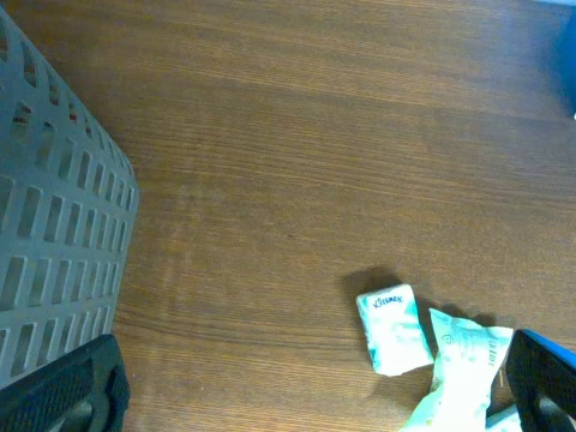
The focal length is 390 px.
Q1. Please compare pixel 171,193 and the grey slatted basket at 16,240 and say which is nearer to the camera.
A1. Closer: the grey slatted basket at 16,240

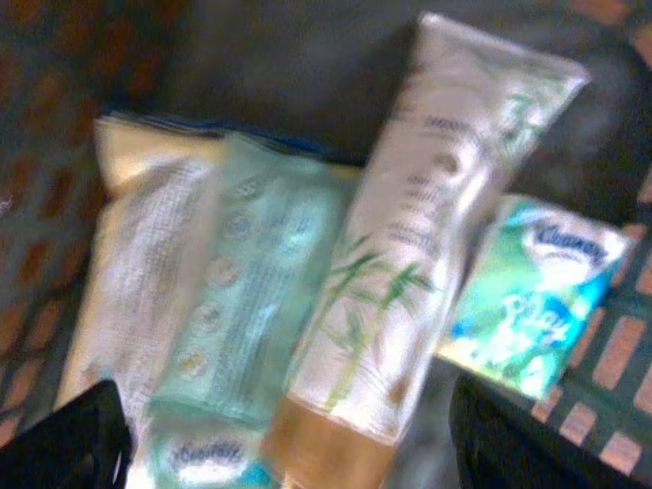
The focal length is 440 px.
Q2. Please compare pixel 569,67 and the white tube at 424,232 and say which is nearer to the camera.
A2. Closer: the white tube at 424,232

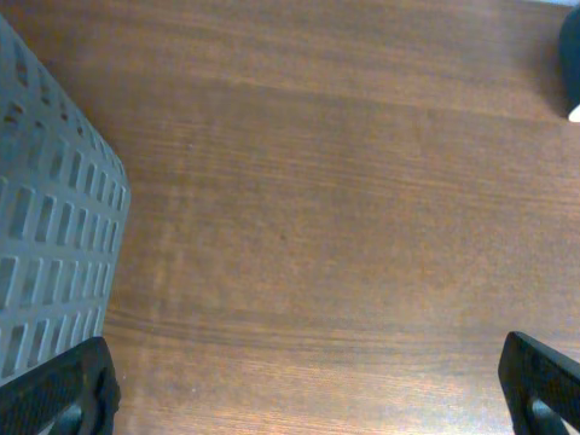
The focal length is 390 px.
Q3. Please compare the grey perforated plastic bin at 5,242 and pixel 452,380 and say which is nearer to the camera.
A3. Closer: the grey perforated plastic bin at 5,242

